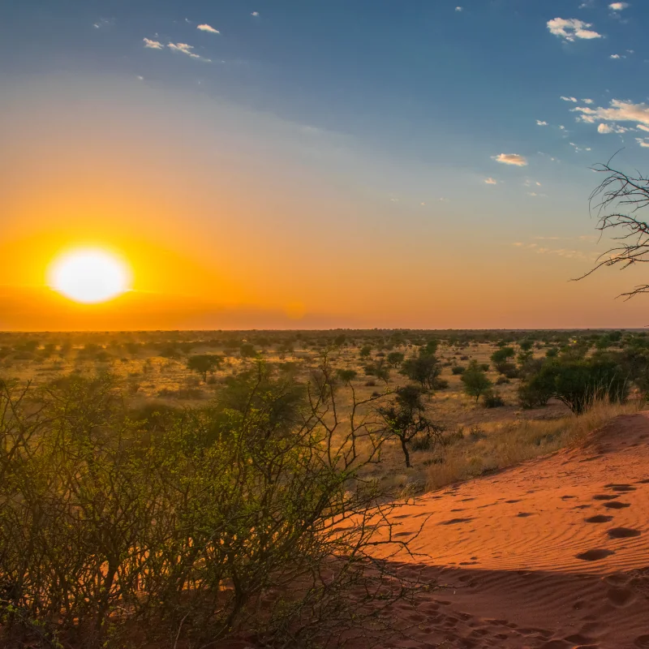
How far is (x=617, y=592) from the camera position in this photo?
18.6 feet

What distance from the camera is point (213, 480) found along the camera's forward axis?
426cm

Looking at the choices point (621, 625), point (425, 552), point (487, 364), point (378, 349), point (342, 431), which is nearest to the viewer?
point (621, 625)

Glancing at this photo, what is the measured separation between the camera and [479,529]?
8.47 meters

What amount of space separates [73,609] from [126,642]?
0.44 meters

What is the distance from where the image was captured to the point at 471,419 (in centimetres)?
2244

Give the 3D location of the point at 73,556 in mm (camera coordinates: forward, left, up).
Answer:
(4164, 1815, -1675)

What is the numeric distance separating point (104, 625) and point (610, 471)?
987 centimetres

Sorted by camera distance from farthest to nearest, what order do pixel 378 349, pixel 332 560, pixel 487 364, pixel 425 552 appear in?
pixel 378 349, pixel 487 364, pixel 425 552, pixel 332 560

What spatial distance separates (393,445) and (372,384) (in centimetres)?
1456

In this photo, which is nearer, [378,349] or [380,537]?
[380,537]

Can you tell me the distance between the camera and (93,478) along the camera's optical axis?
4391 mm

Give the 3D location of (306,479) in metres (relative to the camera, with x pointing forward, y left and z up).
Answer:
(4.38, 0.14, -1.18)

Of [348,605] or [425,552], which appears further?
[425,552]

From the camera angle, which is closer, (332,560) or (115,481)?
(115,481)

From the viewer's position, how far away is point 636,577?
19.2 ft

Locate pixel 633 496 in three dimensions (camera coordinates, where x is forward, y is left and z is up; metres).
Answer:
(8.85, -4.74, -2.65)

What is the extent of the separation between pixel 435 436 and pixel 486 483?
6.42 meters

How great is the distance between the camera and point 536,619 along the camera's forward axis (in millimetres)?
5430

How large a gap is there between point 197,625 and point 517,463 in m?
11.1

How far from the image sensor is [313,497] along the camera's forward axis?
4402 millimetres

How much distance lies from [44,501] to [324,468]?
2063mm

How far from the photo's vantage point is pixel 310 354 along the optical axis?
5656 cm
